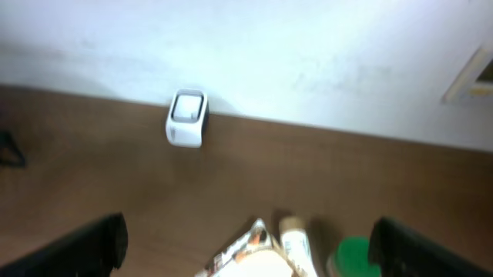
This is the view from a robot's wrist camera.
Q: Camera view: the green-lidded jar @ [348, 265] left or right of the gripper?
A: Looks like right.
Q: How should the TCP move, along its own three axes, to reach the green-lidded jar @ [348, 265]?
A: It's 15.1 cm right, 24.9 cm down and 18.2 cm forward.
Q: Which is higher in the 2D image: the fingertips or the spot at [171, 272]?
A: The fingertips are higher in the 2D image.
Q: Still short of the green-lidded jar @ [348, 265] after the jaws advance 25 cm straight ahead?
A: Nope
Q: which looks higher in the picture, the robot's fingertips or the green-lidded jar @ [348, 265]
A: In the picture, the robot's fingertips appear higher than the green-lidded jar @ [348, 265].
